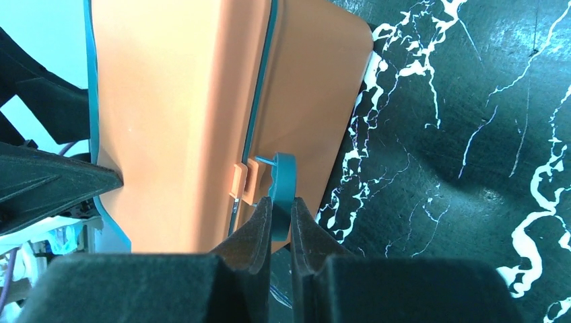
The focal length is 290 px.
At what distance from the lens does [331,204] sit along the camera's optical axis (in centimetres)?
28.5

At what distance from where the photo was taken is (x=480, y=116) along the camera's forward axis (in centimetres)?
19.6

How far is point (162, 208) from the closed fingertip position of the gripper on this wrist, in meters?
0.078

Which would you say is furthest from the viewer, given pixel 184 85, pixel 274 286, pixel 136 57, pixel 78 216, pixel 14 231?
pixel 78 216

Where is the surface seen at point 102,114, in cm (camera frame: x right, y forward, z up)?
(-13.4, 21.1, 3.7)

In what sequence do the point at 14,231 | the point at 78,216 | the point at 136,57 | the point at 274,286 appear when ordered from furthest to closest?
the point at 78,216 > the point at 274,286 > the point at 14,231 > the point at 136,57

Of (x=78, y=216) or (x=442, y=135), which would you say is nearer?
(x=442, y=135)

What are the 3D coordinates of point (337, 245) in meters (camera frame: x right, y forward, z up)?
(0.014, 0.082, -0.023)

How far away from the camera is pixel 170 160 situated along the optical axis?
161mm

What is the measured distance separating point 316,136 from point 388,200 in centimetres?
8.9

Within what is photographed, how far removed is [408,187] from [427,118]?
5.7 cm

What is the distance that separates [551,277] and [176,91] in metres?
0.256

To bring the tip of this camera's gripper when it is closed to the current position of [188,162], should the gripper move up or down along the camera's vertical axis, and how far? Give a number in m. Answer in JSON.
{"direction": "up", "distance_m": 0.020}

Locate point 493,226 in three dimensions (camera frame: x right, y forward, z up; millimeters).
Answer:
(145, 202, -43)

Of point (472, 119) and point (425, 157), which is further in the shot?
point (425, 157)

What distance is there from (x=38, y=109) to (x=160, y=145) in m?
0.159

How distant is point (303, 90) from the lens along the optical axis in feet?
0.585

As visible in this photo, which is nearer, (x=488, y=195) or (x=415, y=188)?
(x=488, y=195)

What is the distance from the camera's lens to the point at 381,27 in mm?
226

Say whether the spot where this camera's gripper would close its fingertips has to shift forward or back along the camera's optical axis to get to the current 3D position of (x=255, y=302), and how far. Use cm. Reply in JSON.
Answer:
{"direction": "back", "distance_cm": 9.2}

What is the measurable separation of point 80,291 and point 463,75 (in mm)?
233

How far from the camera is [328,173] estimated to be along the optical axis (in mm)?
260

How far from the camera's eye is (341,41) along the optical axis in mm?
189

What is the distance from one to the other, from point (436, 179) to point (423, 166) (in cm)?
1.3

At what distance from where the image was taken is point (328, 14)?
171 mm

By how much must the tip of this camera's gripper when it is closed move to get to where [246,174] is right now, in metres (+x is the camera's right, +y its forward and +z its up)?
(-0.019, 0.004, 0.014)

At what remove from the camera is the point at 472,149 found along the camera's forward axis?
0.202 m
